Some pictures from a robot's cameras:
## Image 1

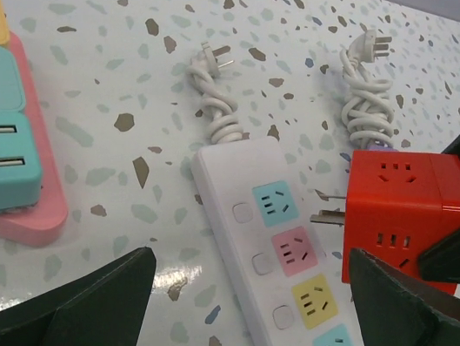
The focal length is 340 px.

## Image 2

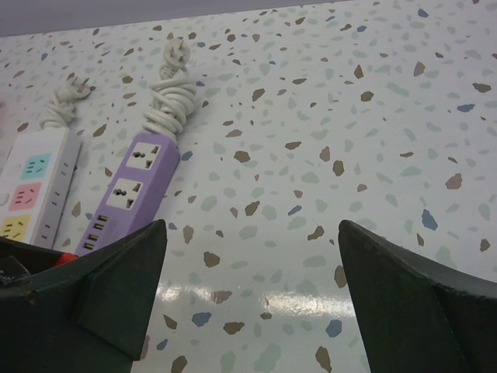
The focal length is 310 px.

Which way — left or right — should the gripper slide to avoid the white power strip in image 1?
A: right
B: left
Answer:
B
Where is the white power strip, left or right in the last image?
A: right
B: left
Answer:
B
